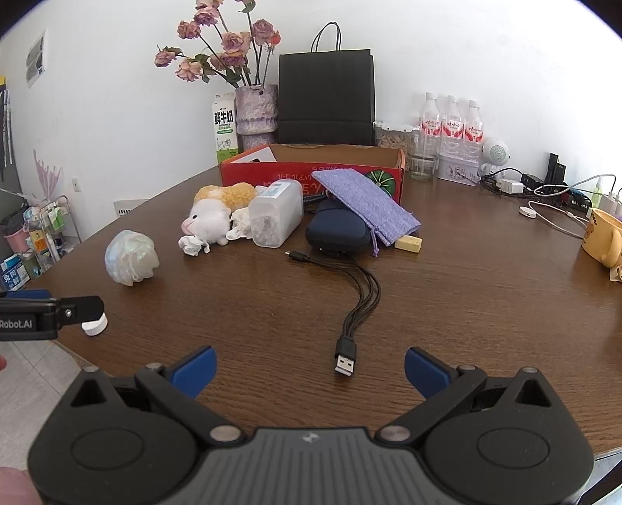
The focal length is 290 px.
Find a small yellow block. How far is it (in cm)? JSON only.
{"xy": [407, 242], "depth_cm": 33.5}
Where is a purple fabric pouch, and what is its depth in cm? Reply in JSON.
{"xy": [387, 222], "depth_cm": 35.0}
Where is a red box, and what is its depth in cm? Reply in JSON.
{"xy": [262, 165], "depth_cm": 46.7}
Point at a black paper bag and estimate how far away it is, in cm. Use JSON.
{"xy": [327, 99], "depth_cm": 63.7}
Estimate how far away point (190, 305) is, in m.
0.267
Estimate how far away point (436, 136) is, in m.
0.647
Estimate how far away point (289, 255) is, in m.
0.328
